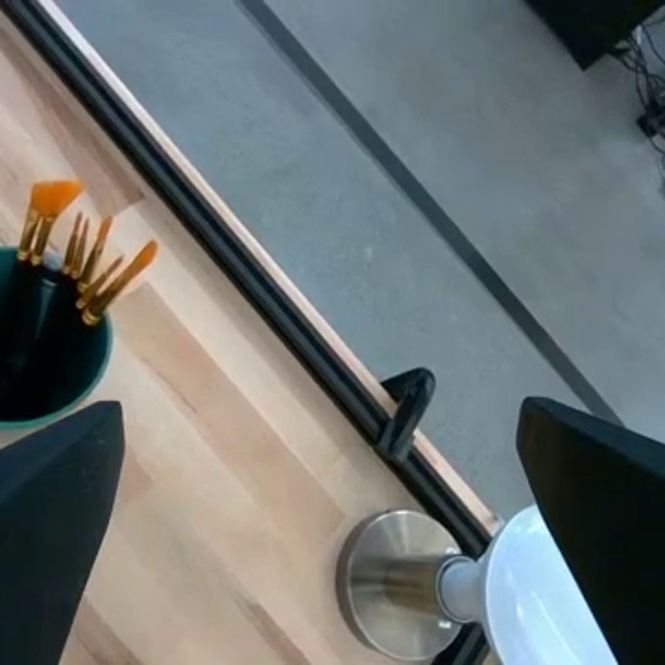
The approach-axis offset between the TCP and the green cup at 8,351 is 202 mm.
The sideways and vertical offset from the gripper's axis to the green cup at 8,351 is 157 mm left and 70 mm down.
